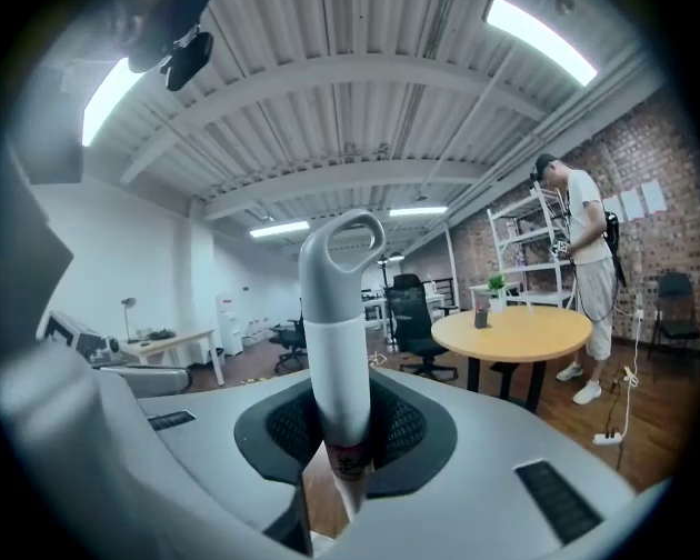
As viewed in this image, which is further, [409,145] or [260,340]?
[260,340]

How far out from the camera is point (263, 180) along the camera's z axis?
9.795 feet

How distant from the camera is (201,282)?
2997 millimetres

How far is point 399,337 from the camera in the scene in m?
1.968

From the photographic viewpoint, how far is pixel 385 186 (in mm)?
3879

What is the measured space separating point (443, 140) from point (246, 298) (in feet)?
21.509

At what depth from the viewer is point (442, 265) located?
6.228 m

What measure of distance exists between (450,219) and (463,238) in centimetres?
94.5

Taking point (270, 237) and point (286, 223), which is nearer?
point (286, 223)

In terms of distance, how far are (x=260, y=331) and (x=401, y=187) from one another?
6242 millimetres

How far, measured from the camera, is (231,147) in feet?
6.427

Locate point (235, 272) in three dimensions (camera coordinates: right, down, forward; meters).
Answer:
(-3.506, -0.214, 4.547)

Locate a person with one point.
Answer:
[579,252]

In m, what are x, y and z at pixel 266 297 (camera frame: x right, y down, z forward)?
(-3.196, 0.662, 6.006)

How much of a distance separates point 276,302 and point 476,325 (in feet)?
22.300

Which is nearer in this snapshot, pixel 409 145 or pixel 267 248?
pixel 409 145

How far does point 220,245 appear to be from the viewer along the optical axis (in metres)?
4.017

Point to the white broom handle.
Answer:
(336, 328)

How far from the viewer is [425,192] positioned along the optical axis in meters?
4.180
